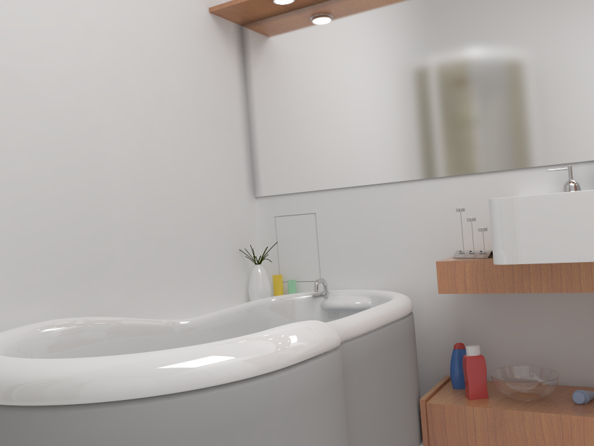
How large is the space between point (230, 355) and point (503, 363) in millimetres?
1624

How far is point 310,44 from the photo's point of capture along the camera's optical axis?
2878 mm

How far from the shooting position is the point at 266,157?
9.94 ft

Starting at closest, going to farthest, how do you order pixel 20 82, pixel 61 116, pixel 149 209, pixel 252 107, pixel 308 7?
pixel 20 82 < pixel 61 116 < pixel 149 209 < pixel 308 7 < pixel 252 107

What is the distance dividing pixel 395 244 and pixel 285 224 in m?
0.59

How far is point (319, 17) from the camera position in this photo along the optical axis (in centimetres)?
285

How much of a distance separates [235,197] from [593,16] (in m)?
1.71

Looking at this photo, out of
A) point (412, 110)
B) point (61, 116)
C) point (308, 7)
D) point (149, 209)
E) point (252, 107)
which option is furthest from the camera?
point (252, 107)

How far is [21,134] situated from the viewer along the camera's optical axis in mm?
1946

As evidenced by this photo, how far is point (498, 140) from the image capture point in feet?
8.06

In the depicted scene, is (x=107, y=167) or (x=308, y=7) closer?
(x=107, y=167)

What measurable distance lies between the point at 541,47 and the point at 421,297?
1.14 metres

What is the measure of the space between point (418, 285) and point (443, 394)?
1.61 ft

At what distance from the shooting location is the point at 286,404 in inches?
51.5

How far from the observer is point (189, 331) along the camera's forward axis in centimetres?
219

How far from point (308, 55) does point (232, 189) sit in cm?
74

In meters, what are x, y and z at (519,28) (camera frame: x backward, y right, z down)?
(-2.40, 0.89, -0.78)

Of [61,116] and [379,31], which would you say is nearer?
[61,116]

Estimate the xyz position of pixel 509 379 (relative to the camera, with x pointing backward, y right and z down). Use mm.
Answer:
(-2371, 840, 618)

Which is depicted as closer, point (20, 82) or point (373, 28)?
point (20, 82)

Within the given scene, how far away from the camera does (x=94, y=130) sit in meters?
2.20

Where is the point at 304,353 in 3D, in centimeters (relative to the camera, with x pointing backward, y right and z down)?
(-137, 2, 30)

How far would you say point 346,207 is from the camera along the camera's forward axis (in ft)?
9.27
